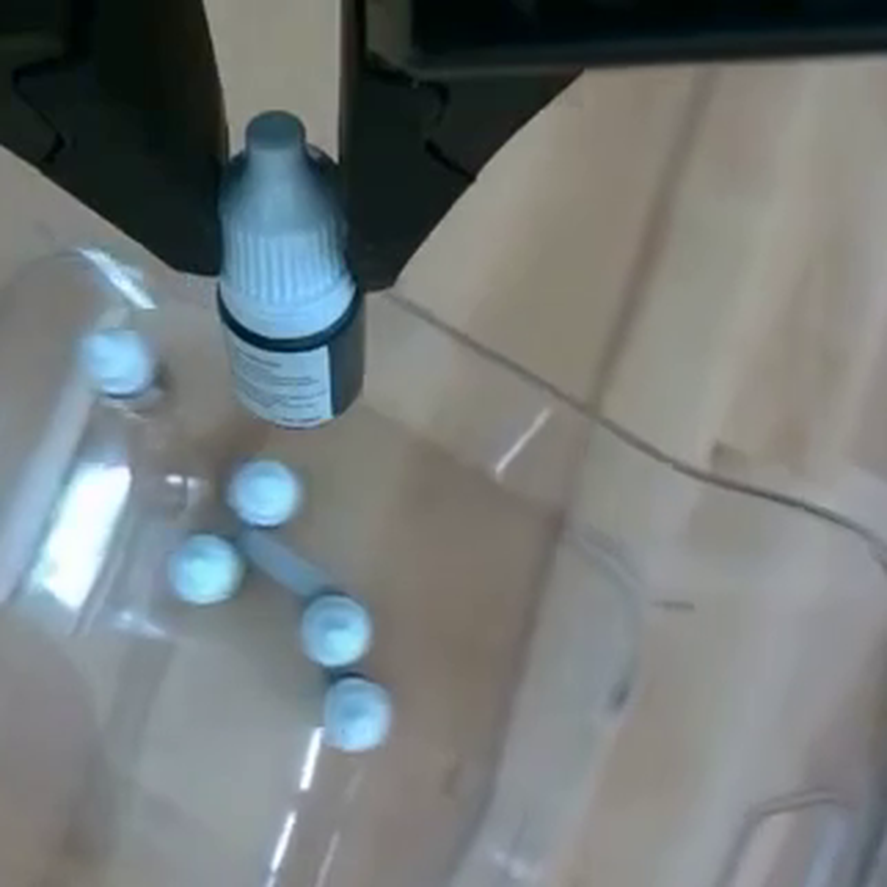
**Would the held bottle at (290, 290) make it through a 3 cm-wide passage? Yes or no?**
Yes.

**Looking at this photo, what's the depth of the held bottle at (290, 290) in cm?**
9.8

